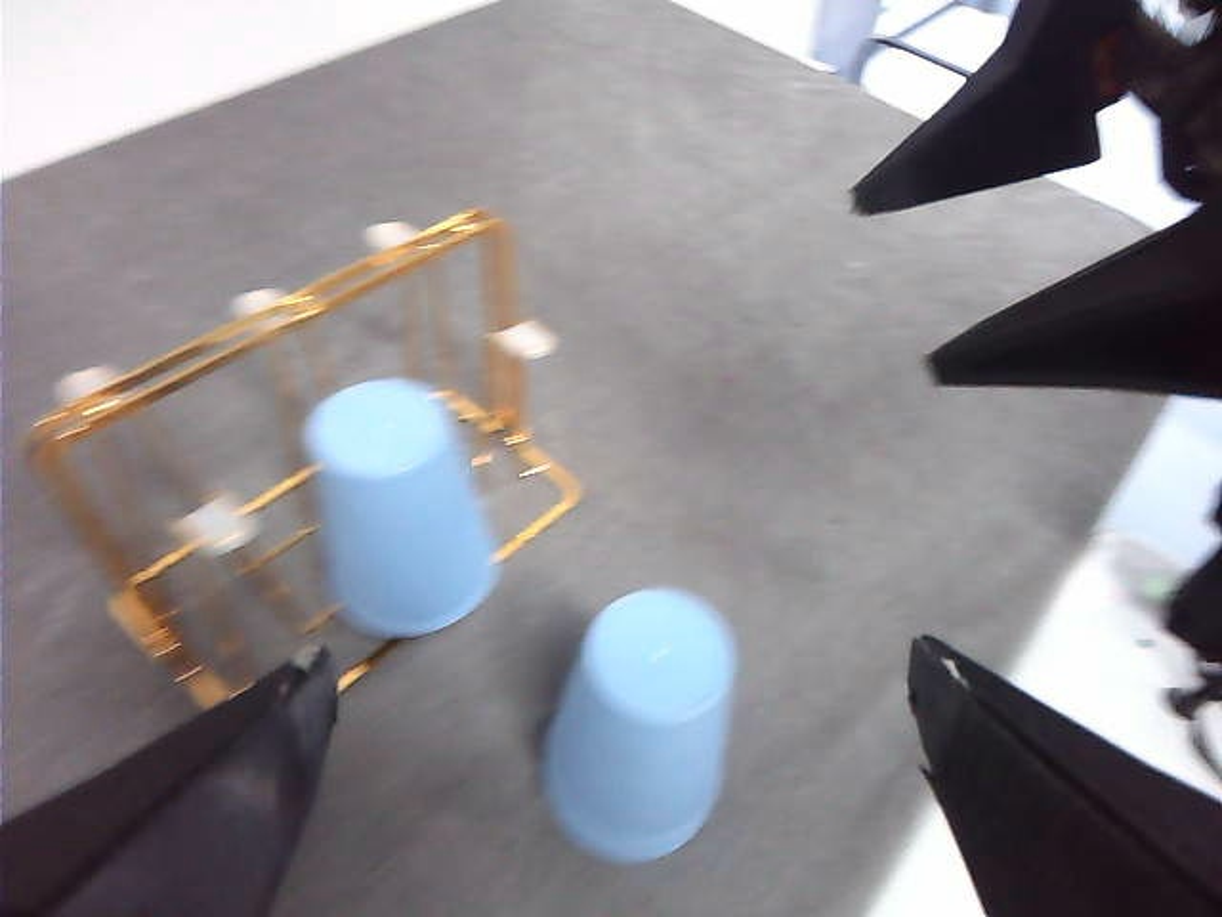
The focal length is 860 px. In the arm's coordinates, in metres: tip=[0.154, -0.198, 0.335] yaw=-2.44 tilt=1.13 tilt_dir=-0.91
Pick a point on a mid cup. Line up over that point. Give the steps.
Mid cup: pixel (396, 505)
Spot straight below the gripper: below the picture
Gap right in the picture ≈ -0.084 m
Gap up in the picture ≈ 0.175 m
Picture right, in the arm's axes = (cos(yaw), sin(yaw)) = (cos(-2.44), sin(-2.44)) = (-0.764, -0.645)
Picture up, in the arm's axes = (-sin(yaw), cos(yaw)) = (0.645, -0.764)
Move = gap right × picture right + gap up × picture up = -0.084 × (-0.764, -0.645) + 0.175 × (0.645, -0.764) = (0.177, -0.080) m
New position = tip + move = (0.154, -0.198) + (0.177, -0.080) = (0.331, -0.278) m
Length of the move = √(0.177² + (-0.080)²) = 0.194 m
Lined up already (within 0.02 m)? 0.194 ≥ 0.02, so no
